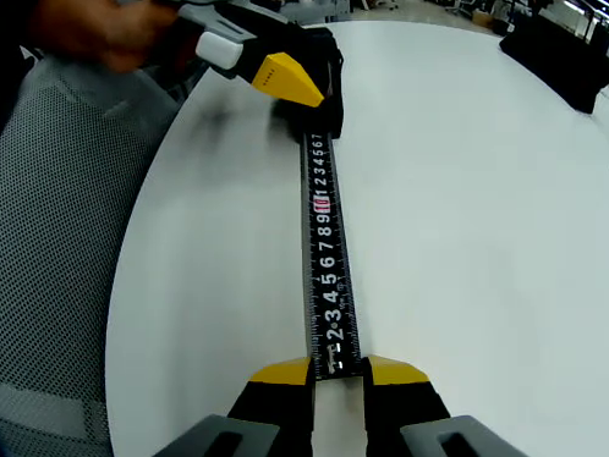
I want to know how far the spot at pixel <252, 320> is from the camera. about 13.9 centimeters
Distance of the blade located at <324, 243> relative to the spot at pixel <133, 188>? about 22.6 centimeters
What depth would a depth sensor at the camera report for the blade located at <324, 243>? about 14.0 centimeters
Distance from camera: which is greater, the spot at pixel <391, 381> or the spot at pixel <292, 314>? the spot at pixel <292, 314>
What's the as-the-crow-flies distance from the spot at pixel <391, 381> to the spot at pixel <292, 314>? about 7.1 centimeters
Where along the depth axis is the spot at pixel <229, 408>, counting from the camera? about 11.4 centimeters
